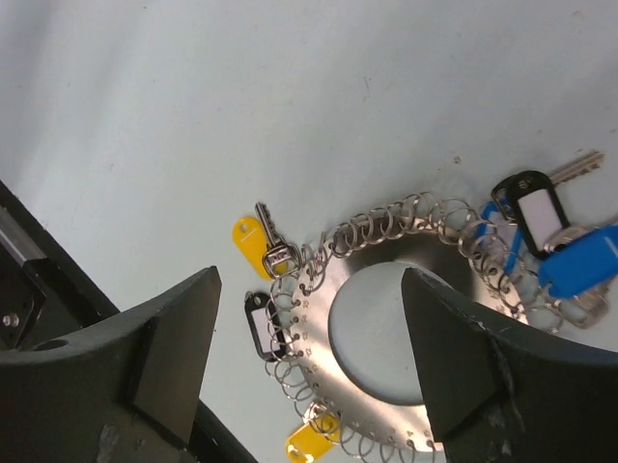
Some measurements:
In the frame, the yellow-tagged key seen at (247,235) relative to the blue tag seen at (509,231) is on the left.
As seen in the photo, from the blue key seen at (586,262) the gripper is off to the left.
If the robot picked up the yellow tag seen at (305,446), it would carry it to the blue tag seen at (509,231) by moving it to the right in the frame.
